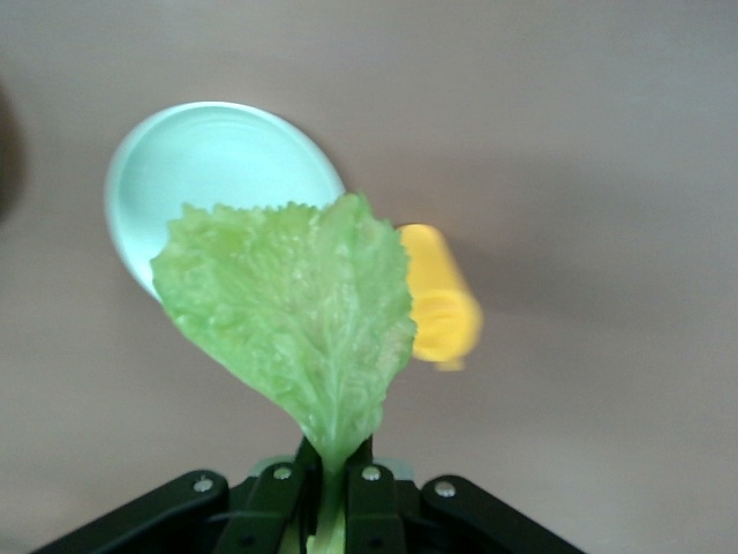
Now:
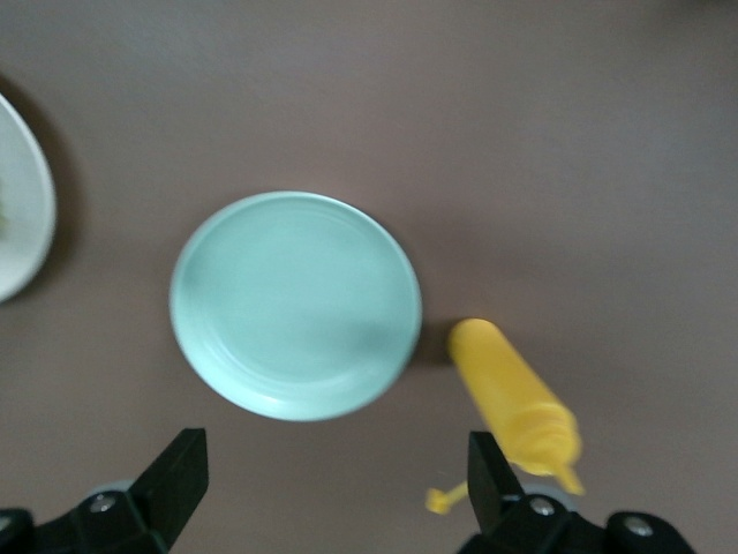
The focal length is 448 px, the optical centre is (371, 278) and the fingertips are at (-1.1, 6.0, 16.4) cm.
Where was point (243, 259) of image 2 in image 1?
[174, 174]
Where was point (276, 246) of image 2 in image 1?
[202, 160]
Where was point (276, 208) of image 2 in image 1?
[192, 122]
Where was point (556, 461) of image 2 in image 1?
[446, 347]
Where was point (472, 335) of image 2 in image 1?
[407, 236]
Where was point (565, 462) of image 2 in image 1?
[457, 349]
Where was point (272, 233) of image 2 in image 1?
[196, 147]
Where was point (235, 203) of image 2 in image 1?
[152, 117]
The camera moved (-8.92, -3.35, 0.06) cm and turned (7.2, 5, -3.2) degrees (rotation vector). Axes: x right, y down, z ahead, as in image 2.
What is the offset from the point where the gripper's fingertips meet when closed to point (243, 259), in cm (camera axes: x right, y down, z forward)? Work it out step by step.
In image 1: (174, 174)
Lens distortion: small
With the camera's turn undone = (174, 174) rotated by (-7.2, -5, 3.2) degrees = (135, 217)
Parallax in x = 135 - 243 = -108 px
Pixels from centre = 135 - 371 = -236 px
Depth = (focal length * move right - pixels from centre * move ahead) / parallax = (448 * (-8.92) - (-236) * 0.06) / (-108) = (-3996.16 - (-14.16)) / (-108) = -3982 / (-108) = 36.9 cm
Right of the camera = (x - centre x) * depth / focal length = (243 - 371) * 36.9 / 448 = -10.5 cm
Down from the camera = (y - centre y) * depth / focal length = (259 - 278) * 36.9 / 448 = -1.6 cm
Offset = (right, down, depth) - fingertips = (-10.5, -1.6, 36.9) - (-1.1, 6.0, 16.4) = (-9.4, -7.6, 20.5) cm
Between the fingers? no
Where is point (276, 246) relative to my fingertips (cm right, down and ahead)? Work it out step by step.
In image 1: (202, 160)
Lens distortion: small
With the camera's turn undone = (202, 160) rotated by (-7.2, -5, 3.2) degrees = (166, 205)
Parallax in x = 166 - 276 = -110 px
Pixels from centre = 166 - 371 = -205 px
Depth = (focal length * move right - pixels from centre * move ahead) / parallax = (448 * (-8.92) - (-205) * 0.06) / (-110) = (-3996.16 - (-12.3)) / (-110) = -3983.86 / (-110) = 36.2 cm
Right of the camera = (x - centre x) * depth / focal length = (276 - 371) * 36.2 / 448 = -7.7 cm
Down from the camera = (y - centre y) * depth / focal length = (246 - 278) * 36.2 / 448 = -2.6 cm
Offset = (right, down, depth) - fingertips = (-7.7, -2.6, 36.2) - (-1.1, 6.0, 16.4) = (-6.6, -8.6, 19.8) cm
Between the fingers? no
